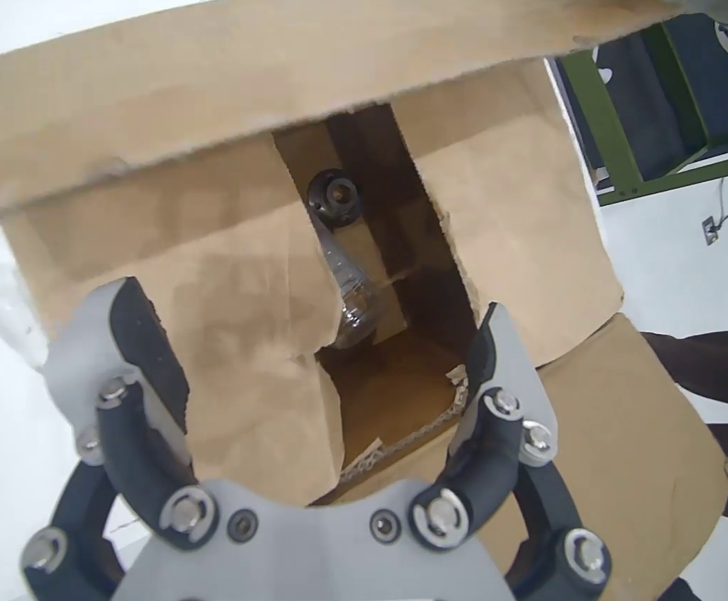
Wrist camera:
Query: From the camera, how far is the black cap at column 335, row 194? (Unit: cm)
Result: 32.1
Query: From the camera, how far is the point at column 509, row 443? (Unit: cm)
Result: 8.0
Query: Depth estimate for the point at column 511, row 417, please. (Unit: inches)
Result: 3.3
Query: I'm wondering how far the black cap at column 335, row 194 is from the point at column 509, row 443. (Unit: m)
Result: 0.283
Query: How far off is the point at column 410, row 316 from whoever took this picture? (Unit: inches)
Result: 13.9
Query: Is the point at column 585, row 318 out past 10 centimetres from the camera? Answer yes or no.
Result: Yes.
